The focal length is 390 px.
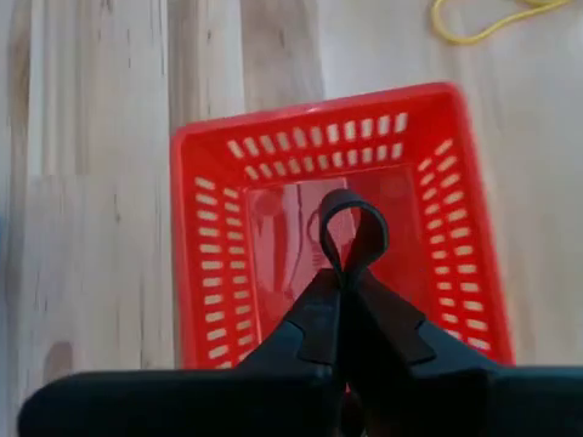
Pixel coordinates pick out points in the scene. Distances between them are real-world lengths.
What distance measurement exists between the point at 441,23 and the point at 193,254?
0.17 metres

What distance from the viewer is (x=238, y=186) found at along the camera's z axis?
0.20 meters

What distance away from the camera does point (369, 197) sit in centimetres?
19.5

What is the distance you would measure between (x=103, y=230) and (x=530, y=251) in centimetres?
22.0

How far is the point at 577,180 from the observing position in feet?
0.60

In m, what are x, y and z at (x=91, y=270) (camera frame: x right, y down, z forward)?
(-0.108, 0.028, 0.219)

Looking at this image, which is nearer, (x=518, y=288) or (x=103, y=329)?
(x=518, y=288)

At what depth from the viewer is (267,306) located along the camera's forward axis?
198 millimetres

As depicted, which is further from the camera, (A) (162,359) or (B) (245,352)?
(A) (162,359)

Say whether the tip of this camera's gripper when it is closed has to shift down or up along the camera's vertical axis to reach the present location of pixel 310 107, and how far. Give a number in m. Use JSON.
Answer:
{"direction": "up", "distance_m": 0.061}

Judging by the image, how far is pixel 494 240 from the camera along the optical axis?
7.29 inches

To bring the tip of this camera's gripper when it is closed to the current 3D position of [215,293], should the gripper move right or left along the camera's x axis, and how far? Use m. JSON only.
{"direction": "left", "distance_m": 0.047}

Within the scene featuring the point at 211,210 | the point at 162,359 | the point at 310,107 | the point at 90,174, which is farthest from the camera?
the point at 90,174

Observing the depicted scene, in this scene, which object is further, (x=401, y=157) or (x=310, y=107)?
(x=401, y=157)

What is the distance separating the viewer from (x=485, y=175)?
190 millimetres

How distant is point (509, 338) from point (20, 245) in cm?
24.9

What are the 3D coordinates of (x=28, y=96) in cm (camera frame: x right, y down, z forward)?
(-15.7, -7.3, 24.2)

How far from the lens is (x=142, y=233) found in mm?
217

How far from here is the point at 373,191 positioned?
19.5cm

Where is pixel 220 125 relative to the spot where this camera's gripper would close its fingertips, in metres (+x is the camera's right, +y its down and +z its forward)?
(-0.043, -0.055, 0.047)

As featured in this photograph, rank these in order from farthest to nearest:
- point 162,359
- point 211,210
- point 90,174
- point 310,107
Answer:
point 90,174, point 162,359, point 211,210, point 310,107

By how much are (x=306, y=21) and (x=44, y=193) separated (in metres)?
0.18

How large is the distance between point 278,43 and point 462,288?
159 millimetres

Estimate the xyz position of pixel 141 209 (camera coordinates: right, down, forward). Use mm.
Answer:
(-81, -5, 219)

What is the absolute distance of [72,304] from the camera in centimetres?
21.9

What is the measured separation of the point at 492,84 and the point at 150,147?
185 mm

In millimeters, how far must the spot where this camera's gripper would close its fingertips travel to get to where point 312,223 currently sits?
92
